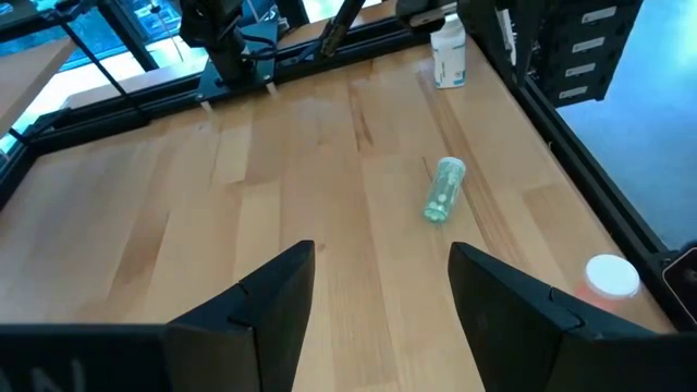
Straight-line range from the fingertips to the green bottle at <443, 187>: 23.0 centimetres.
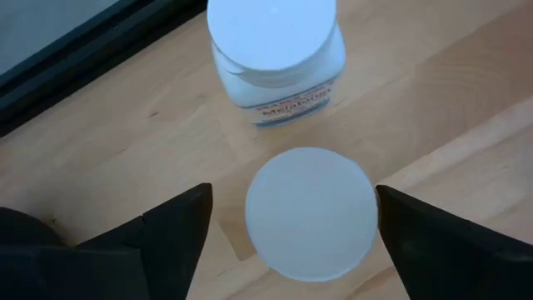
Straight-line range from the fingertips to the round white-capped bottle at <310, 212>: 2.1 centimetres.
